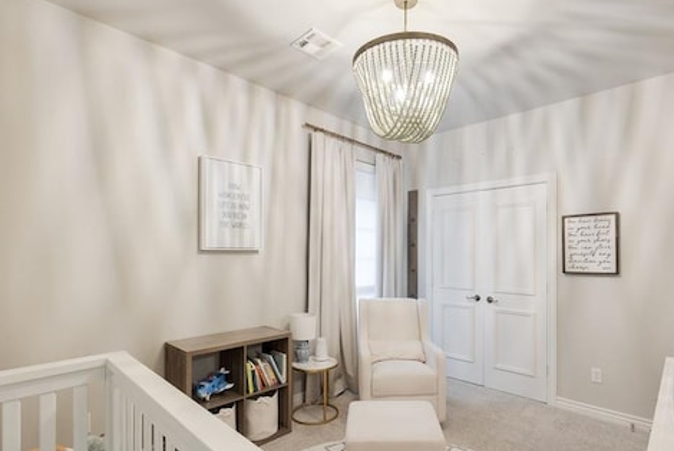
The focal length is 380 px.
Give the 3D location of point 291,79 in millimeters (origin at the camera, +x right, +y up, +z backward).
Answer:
(-303, 1027, -2847)

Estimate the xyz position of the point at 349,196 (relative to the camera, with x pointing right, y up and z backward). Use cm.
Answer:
(13, 25, -343)

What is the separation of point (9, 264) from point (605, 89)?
3.84 meters

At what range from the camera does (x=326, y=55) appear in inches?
97.5

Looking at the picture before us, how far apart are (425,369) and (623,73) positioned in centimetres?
246

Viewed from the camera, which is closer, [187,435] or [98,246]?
[187,435]

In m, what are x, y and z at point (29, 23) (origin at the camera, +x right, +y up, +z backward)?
(-1.47, 0.96, -2.06)

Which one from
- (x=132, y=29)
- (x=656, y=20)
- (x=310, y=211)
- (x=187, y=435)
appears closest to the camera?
(x=187, y=435)

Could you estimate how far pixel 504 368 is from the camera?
316 cm

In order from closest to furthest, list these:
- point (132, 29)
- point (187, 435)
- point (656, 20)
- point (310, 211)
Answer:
point (187, 435), point (656, 20), point (132, 29), point (310, 211)

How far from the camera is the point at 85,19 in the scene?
2.24 m

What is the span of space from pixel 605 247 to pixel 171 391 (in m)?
2.97

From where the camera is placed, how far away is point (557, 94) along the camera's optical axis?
286cm

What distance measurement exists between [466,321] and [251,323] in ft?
6.61

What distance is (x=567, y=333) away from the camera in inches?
111

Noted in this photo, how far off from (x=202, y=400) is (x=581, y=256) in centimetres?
287

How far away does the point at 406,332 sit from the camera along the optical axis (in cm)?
304

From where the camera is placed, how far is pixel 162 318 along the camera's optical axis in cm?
237

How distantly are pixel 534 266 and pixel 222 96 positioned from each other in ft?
9.01

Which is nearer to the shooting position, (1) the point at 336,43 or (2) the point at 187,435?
(2) the point at 187,435

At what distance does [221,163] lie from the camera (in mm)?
2680

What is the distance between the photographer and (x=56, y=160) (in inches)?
82.0

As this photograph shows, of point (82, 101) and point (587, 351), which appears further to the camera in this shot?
point (587, 351)
